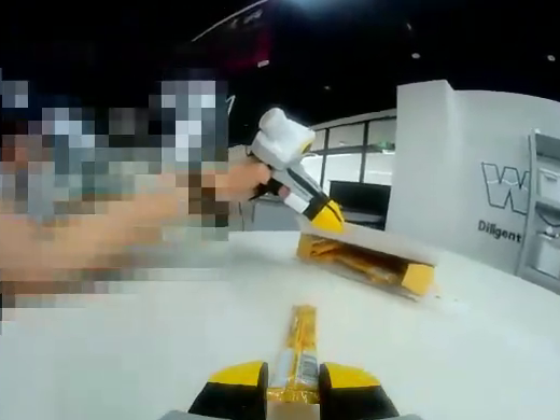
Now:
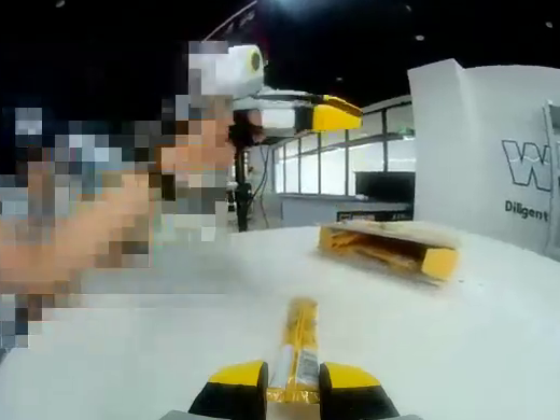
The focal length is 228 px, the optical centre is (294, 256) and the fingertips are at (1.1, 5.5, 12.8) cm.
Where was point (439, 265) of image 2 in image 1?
[419, 280]
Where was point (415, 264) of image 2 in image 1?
[395, 277]
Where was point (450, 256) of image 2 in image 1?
[429, 273]
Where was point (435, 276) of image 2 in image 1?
[414, 290]
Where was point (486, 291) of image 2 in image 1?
[463, 307]
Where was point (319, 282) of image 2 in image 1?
[300, 288]
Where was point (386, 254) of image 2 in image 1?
[364, 266]
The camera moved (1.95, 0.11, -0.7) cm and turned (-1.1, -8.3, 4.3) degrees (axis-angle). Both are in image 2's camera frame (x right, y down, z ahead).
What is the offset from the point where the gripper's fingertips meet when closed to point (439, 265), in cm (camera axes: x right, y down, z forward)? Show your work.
Match in image 1: (419, 280)
Lens distortion: too large to triangulate
Depth by eye ≈ 26.0 cm
Right of the camera ≈ 19.5 cm
Down from the camera ≈ 1.1 cm
From the fingertips = (right, down, depth) − fingertips = (19.5, 1.1, 26.0) − (1.1, 5.5, 12.8) = (18.4, -4.4, 13.2) cm
Between the fingers? no
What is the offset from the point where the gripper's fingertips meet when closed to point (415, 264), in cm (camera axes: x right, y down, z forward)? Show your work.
Match in image 1: (395, 277)
Lens distortion: too large to triangulate
Depth by eye ≈ 29.3 cm
Right of the camera ≈ 17.3 cm
Down from the camera ≈ 1.1 cm
From the fingertips = (right, down, depth) − fingertips = (17.3, 1.1, 29.3) − (1.1, 5.5, 12.8) = (16.2, -4.4, 16.5) cm
Between the fingers? no
